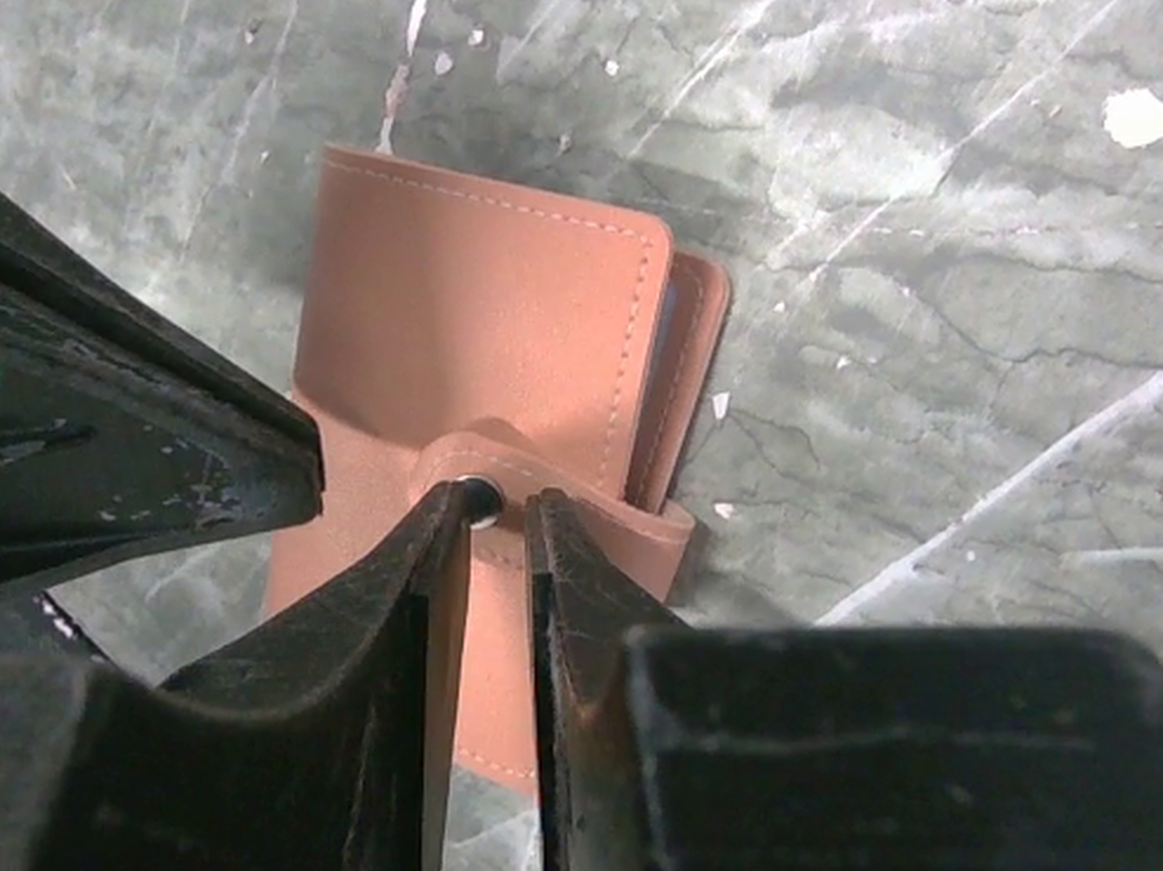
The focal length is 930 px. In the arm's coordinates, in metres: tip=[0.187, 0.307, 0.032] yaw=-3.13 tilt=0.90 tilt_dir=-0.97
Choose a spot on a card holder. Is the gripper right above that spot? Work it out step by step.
Card holder: at (512, 335)
Spot straight below the gripper: (517, 497)
Gap right in the picture: about -0.004 m
Gap up in the picture: about 0.025 m
Picture right, in the arm's axes = (cos(yaw), sin(yaw)) = (cos(-3.13), sin(-3.13)) = (-1.000, -0.012)
Picture up, in the arm's axes = (-sin(yaw), cos(yaw)) = (0.012, -1.000)
Move = gap right * picture right + gap up * picture up = -0.004 * (-1.000, -0.012) + 0.025 * (0.012, -1.000) = (0.004, -0.025) m
Target = tip + move = (0.187, 0.307) + (0.004, -0.025) = (0.191, 0.282) m
Distance to move = sqrt(0.004^2 + (-0.025)^2) = 0.025 m
Lined up (within 0.02 m)? 0.025 >= 0.02, so no
